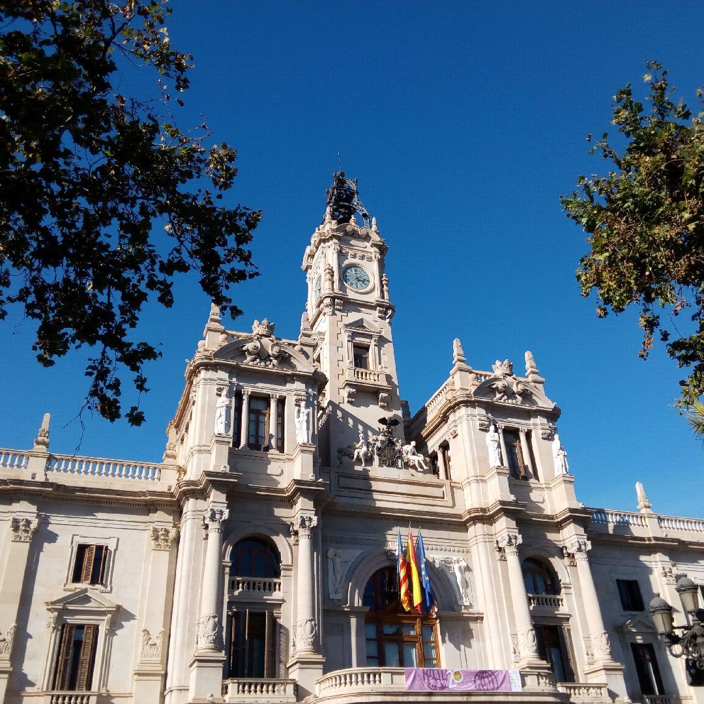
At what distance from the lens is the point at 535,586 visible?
32.7 m

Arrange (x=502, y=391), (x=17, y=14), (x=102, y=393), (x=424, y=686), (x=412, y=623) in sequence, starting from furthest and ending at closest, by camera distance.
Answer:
(x=502, y=391) → (x=412, y=623) → (x=424, y=686) → (x=102, y=393) → (x=17, y=14)

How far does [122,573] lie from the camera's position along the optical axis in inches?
1138

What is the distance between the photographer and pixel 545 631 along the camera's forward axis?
1239 inches

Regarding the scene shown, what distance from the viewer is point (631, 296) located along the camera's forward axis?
18.1 m

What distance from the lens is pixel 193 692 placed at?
2473 cm

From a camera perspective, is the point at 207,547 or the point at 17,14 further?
the point at 207,547

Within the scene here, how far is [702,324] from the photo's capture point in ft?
59.0

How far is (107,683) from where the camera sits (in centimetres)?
2661

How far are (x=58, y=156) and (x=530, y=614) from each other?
26.1 m

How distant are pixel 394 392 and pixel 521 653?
15.2m

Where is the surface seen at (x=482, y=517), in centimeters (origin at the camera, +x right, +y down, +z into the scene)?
(585, 744, 3253)

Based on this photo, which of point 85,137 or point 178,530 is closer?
point 85,137

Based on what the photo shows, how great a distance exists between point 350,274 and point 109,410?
30.3 m

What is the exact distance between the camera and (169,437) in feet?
127

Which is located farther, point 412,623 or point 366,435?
point 366,435

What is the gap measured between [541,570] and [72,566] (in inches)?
804

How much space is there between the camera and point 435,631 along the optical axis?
30078mm

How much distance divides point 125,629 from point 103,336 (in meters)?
17.4

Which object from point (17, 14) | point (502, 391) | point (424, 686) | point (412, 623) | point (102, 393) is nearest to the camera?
point (17, 14)

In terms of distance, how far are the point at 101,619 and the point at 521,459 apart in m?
20.4

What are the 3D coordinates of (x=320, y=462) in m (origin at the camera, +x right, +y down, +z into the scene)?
(-1.44, 5.04, 32.94)

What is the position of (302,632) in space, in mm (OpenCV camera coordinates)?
(-1844, 10376, 26719)
